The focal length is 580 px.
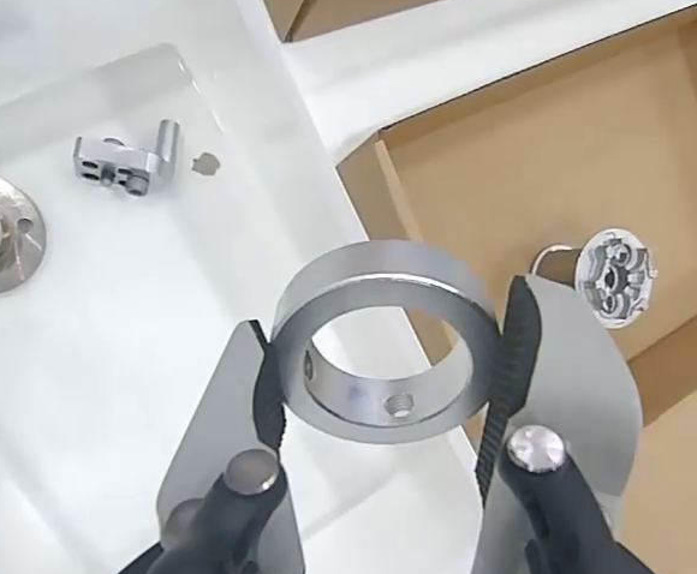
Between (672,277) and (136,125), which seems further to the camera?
(672,277)

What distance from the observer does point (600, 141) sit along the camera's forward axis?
0.375 meters

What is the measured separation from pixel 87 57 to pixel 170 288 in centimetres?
11.7

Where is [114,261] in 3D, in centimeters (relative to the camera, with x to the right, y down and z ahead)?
(-11.3, -1.0, 29.6)

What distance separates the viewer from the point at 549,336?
3.96 inches

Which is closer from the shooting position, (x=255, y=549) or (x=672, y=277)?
(x=255, y=549)

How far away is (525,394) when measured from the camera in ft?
0.315

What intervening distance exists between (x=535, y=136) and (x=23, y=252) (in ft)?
0.942

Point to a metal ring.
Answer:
[369, 407]

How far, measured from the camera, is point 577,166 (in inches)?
14.60

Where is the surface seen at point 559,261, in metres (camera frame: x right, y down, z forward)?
(0.132, -0.013, 0.358)

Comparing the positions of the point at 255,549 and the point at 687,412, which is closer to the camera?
the point at 255,549

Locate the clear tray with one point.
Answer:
(78,412)

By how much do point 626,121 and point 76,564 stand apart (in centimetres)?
41.5

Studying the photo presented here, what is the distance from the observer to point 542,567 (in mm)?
76

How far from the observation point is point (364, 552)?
33.9 centimetres

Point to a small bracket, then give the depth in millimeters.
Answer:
(121, 160), 287 millimeters

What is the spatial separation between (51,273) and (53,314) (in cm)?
1.9

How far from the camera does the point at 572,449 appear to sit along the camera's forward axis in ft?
0.292

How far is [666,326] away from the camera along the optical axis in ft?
1.296
